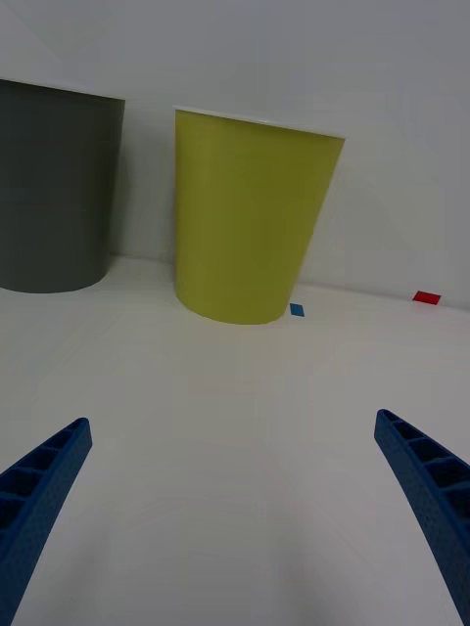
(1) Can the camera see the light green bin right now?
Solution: yes
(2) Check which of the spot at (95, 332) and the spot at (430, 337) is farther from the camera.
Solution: the spot at (430, 337)
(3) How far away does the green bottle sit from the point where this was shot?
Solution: This photo doesn't show any green bottle.
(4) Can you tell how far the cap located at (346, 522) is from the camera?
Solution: This photo doesn't show any cap.
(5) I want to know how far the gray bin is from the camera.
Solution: 0.417 m
